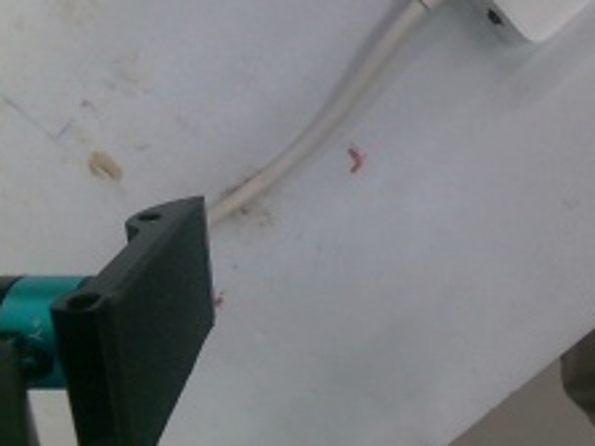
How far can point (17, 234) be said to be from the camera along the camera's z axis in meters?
0.282

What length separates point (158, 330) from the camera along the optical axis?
0.089 metres

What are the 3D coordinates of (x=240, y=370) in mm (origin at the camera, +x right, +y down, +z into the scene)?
(-28, 75, 296)

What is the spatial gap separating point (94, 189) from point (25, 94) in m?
0.049

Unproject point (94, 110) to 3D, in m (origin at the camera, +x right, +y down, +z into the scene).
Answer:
(-0.088, -0.049, 0.262)

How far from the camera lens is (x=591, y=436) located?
1.015 meters

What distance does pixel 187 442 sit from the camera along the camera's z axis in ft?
1.018

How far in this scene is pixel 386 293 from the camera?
277mm

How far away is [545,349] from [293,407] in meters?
0.133

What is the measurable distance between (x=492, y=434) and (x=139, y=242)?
3.563 feet

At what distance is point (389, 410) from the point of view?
296 millimetres

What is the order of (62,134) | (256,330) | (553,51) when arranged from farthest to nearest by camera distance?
(256,330) → (62,134) → (553,51)

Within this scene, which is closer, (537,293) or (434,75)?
(434,75)

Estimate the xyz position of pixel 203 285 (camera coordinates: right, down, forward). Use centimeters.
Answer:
(-1.8, 1.2, 11.7)

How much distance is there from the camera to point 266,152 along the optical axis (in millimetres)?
261

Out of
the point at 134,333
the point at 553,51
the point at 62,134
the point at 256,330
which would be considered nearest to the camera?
the point at 134,333

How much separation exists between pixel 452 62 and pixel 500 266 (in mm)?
99

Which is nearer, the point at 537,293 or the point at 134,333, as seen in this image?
the point at 134,333

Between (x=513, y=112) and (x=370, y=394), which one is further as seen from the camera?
(x=370, y=394)

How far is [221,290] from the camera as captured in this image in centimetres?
28.4

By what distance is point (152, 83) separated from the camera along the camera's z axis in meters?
0.257

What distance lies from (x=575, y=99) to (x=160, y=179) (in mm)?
189
